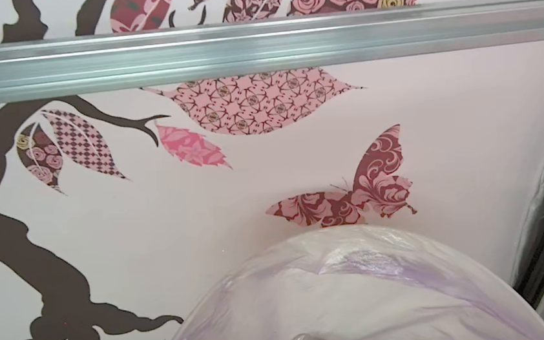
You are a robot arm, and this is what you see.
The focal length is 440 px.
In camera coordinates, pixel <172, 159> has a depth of 441 mm.
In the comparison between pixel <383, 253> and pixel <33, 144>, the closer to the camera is pixel <383, 253>.
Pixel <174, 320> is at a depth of 594 mm.
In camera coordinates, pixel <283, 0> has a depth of 342 mm.
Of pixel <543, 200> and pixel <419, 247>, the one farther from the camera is pixel <543, 200>.
